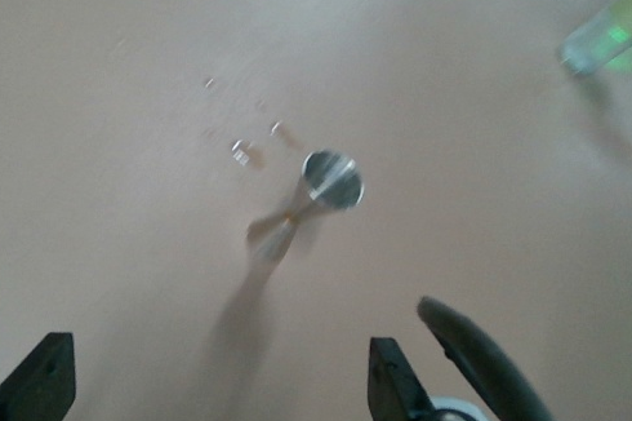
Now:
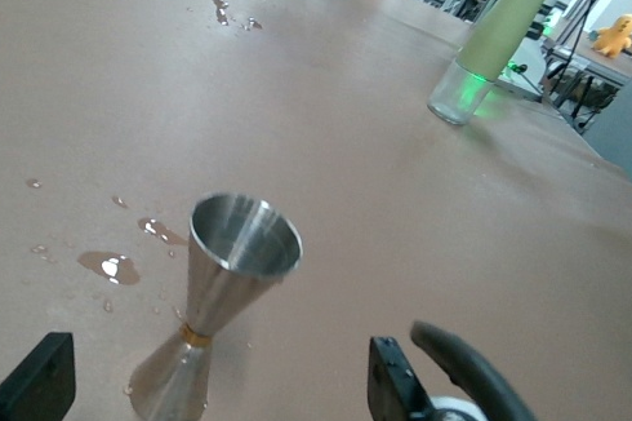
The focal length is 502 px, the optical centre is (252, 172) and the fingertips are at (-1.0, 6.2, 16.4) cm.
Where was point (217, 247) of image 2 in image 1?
[315, 180]
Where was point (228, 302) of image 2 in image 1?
[311, 212]
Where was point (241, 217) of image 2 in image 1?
[333, 168]
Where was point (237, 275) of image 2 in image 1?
[316, 203]
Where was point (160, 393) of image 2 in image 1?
[262, 241]
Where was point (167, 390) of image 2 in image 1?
[265, 242]
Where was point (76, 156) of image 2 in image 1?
[237, 63]
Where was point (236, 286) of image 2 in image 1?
[315, 207]
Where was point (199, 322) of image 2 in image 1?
[295, 213]
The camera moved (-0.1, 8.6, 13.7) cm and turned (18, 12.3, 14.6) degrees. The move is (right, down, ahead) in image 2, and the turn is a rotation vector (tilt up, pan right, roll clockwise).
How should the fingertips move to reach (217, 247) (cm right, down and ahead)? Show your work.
Same point in image 1: (315, 180)
Lens distortion: small
With the camera's turn undone = (315, 180) rotated by (-18, -12.3, -14.6) degrees = (228, 339)
Shift in y = 339 - 247 = 92 px
Pixels from centre = 339 - 172 = 167 px
Depth = (focal length * move down - pixels from centre * move ahead) / shift = (502 * 8.6 - 167 * 13.7) / 92 = (4317.2 - 2287.9) / 92 = 2029.3 / 92 = 22.1 cm
Right of the camera = (x - centre x) * depth / focal length = (217 - 252) * 22.1 / 502 = -1.5 cm
Down from the camera = (y - centre y) * depth / focal length = (247 - 172) * 22.1 / 502 = 3.3 cm
Offset = (right, down, depth) - fingertips = (-1.5, 3.3, 22.1) - (-1.0, 6.2, 16.4) = (-0.5, -2.9, 5.7) cm
Would the fingertips close on that exact spot? no
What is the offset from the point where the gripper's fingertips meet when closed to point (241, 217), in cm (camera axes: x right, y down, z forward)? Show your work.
Same point in image 1: (333, 168)
Lens distortion: small
With the camera's turn undone = (333, 168) rotated by (-18, -12.3, -14.6) degrees = (243, 321)
Shift in y = 321 - 217 = 104 px
Pixels from centre = 321 - 172 = 149 px
Depth = (focal length * move down - pixels from centre * move ahead) / shift = (502 * 8.6 - 149 * 13.7) / 104 = (4317.2 - 2041.3) / 104 = 2275.9 / 104 = 21.9 cm
Right of the camera = (x - centre x) * depth / focal length = (241 - 252) * 21.9 / 502 = -0.5 cm
Down from the camera = (y - centre y) * depth / focal length = (217 - 172) * 21.9 / 502 = 2.0 cm
Offset = (right, down, depth) - fingertips = (-0.5, 2.0, 21.9) - (-1.0, 6.2, 16.4) = (0.5, -4.2, 5.5) cm
Would the fingertips close on that exact spot? no
